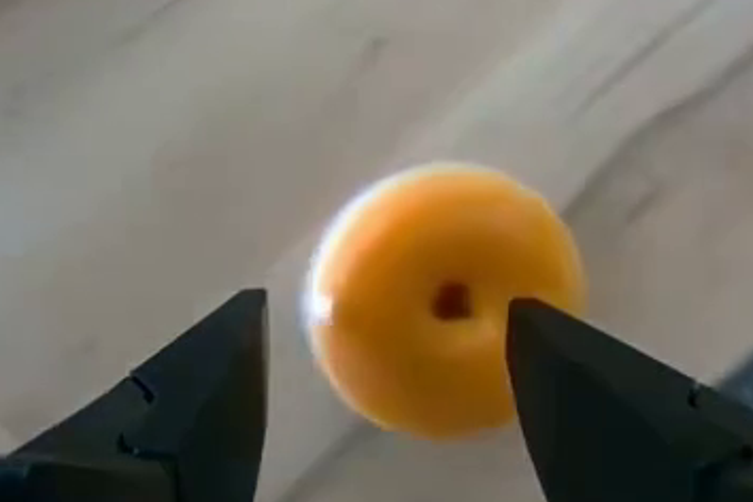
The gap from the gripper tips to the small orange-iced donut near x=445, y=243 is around 2 cm.
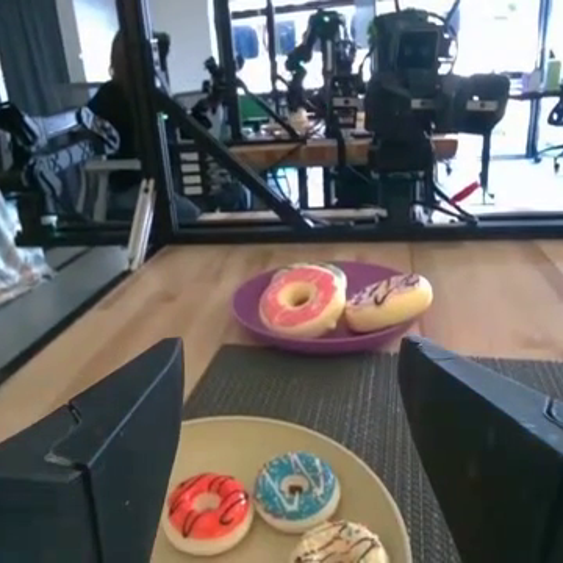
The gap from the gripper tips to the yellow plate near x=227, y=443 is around 24 cm.
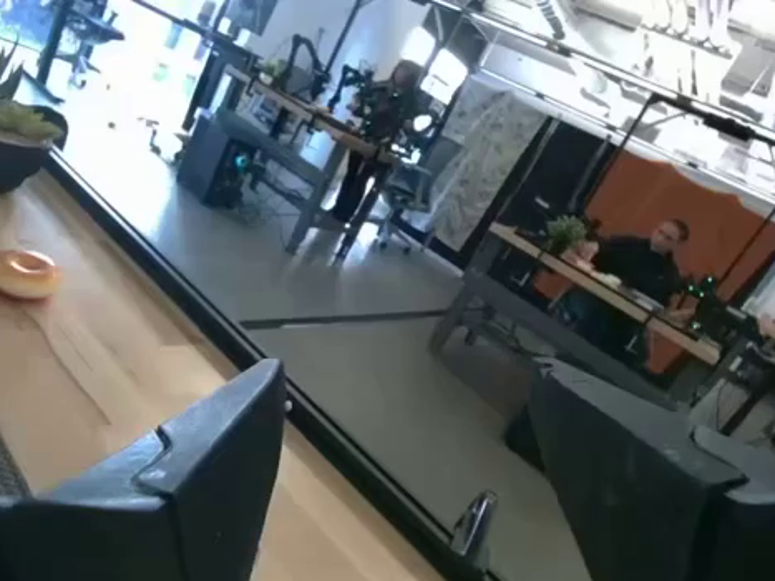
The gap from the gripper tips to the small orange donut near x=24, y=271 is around 38 cm.
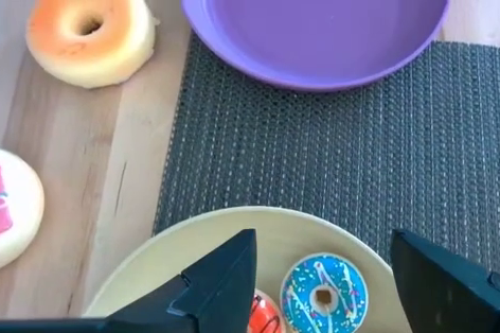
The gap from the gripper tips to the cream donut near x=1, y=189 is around 21 cm.
